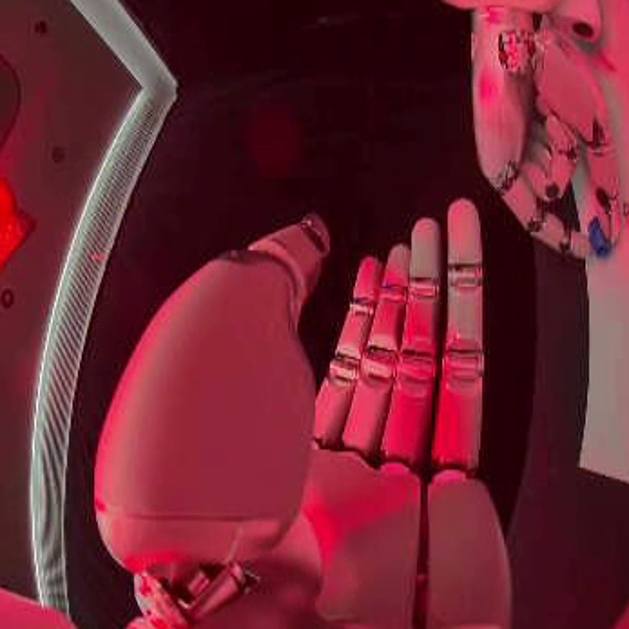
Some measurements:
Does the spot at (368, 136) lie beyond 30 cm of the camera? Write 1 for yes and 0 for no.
1
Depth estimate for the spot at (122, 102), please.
88.5 cm.
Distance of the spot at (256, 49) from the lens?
104.5 cm.
